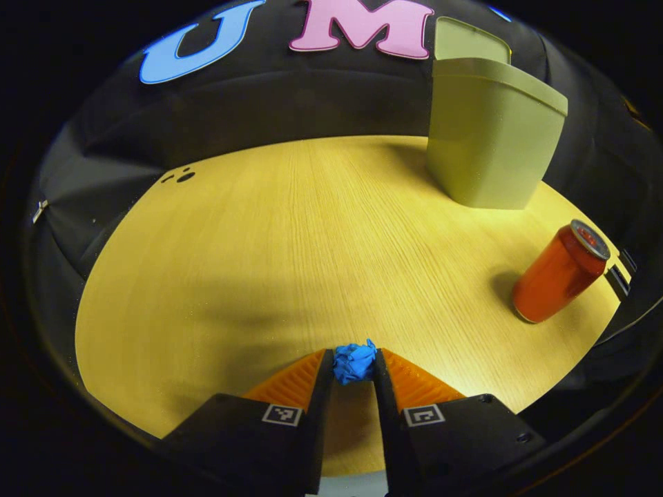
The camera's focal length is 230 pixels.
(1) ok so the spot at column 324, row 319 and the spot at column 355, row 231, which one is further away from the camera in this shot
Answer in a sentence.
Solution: The spot at column 355, row 231, it's more distant.
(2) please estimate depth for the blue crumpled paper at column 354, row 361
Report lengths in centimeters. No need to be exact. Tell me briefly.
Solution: Close to 12 centimetres.
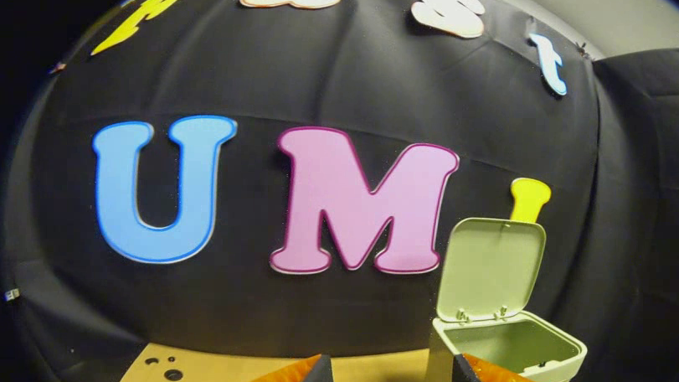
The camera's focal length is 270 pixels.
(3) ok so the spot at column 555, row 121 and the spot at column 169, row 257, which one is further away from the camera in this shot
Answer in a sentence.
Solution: The spot at column 555, row 121, it's more distant.
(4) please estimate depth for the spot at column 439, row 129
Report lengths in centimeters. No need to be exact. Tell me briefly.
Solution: Close to 53 centimetres.
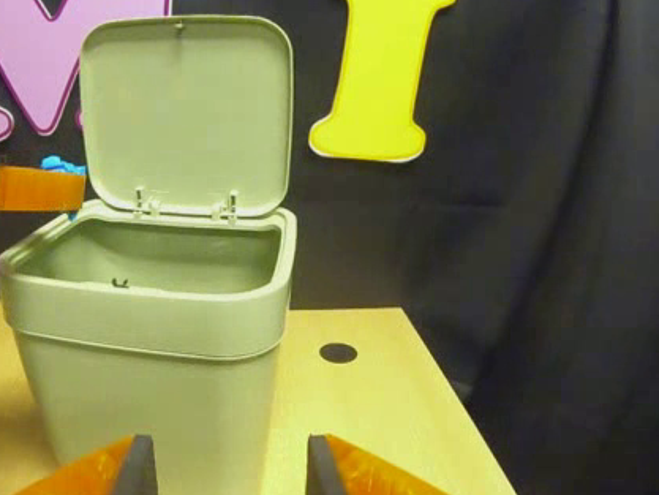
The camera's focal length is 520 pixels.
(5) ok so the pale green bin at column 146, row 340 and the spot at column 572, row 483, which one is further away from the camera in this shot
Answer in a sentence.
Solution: The spot at column 572, row 483, it's more distant.
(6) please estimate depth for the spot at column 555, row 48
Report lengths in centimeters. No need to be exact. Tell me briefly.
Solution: Close to 60 centimetres.
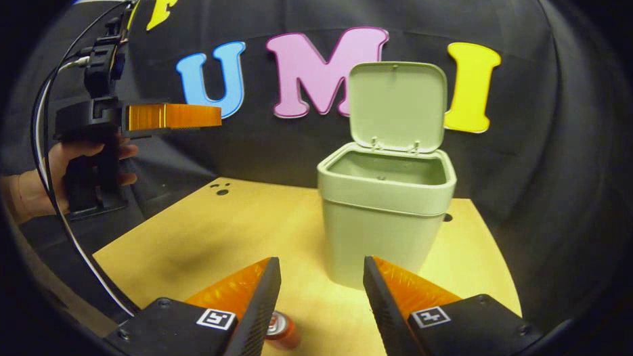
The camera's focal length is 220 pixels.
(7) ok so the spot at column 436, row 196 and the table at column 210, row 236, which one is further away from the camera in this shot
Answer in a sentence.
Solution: The table at column 210, row 236, it's more distant.
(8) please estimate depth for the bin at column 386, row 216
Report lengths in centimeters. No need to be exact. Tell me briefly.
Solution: Close to 29 centimetres.
